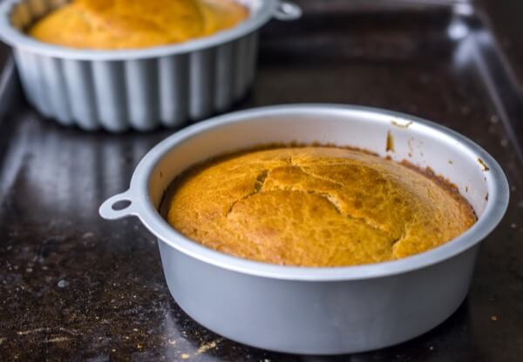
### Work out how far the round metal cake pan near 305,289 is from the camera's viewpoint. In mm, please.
469 millimetres.

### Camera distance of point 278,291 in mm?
471 millimetres.

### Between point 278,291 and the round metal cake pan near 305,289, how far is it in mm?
12 millimetres.

